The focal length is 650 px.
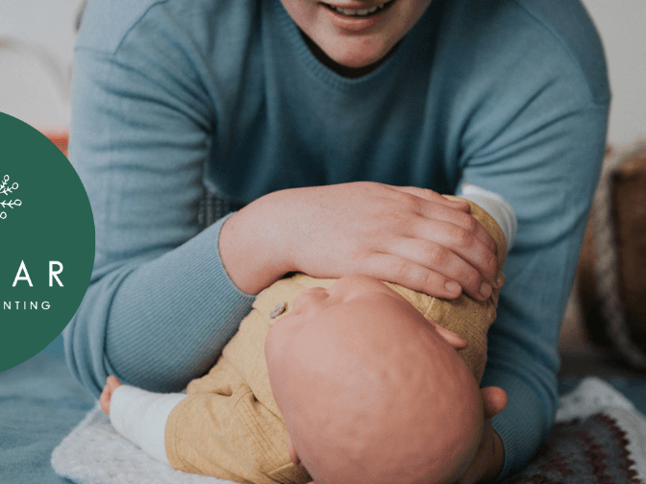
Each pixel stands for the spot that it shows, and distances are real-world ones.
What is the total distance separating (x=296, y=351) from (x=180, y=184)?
0.33 metres

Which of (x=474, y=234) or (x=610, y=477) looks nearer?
(x=474, y=234)

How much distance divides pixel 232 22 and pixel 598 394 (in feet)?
2.40

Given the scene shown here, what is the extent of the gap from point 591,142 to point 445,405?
49cm

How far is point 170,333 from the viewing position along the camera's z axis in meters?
0.67

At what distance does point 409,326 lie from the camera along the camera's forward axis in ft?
1.45

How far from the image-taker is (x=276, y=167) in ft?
2.91

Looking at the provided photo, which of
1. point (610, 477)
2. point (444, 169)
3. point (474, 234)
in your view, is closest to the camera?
point (474, 234)

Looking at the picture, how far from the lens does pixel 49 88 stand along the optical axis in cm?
221

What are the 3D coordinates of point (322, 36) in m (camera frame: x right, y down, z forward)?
(0.00, -0.21, 0.65)

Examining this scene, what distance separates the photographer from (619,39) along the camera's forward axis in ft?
6.83

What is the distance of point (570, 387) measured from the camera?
1.16 metres

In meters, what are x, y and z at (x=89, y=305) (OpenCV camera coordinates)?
(-0.25, 0.07, 0.72)

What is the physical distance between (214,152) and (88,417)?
0.36 meters

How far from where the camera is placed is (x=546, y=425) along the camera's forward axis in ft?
2.37

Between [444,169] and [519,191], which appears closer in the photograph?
[519,191]

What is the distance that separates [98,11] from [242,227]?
304mm

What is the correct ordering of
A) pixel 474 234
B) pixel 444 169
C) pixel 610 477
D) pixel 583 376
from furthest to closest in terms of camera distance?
pixel 583 376, pixel 444 169, pixel 610 477, pixel 474 234

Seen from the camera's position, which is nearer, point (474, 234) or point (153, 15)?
point (474, 234)

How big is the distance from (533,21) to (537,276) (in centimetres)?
31

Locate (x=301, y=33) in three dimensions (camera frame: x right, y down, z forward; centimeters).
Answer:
(-2, -24, 74)

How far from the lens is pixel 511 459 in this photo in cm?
63

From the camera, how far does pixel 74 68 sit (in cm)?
74
